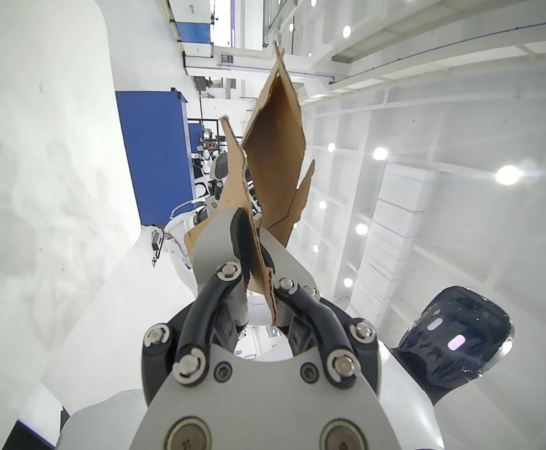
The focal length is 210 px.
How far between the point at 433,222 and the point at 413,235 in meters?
0.473

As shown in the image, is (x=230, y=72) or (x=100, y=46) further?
(x=230, y=72)

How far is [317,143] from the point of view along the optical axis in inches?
275.37

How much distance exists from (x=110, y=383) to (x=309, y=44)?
8482 mm

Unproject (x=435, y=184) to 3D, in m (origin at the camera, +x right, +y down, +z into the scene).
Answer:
(3.323, -0.907, 3.844)

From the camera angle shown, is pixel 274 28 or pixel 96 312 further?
pixel 274 28

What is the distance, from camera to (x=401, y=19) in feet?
10.678

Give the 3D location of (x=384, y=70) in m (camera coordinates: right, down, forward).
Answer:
(2.377, -3.214, 3.887)

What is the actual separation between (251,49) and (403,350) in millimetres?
7518

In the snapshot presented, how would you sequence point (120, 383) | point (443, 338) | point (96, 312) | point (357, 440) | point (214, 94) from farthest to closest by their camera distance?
point (214, 94)
point (120, 383)
point (96, 312)
point (443, 338)
point (357, 440)

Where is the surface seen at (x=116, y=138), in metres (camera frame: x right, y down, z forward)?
(-0.391, -0.241, 0.513)

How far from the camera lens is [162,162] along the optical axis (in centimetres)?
96.6

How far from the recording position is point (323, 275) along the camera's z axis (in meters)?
7.208

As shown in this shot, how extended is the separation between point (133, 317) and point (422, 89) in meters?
6.098

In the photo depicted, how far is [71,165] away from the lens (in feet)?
1.128

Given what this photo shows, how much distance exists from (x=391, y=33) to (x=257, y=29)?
3.806 meters

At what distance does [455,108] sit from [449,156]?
812 mm

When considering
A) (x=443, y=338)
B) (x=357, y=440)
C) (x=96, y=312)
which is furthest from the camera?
(x=96, y=312)

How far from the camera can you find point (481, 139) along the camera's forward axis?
9.784 ft

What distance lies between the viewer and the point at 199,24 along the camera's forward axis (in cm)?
421.7

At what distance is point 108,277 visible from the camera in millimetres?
438

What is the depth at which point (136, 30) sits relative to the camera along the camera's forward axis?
2.483 m

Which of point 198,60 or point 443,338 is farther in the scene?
point 198,60
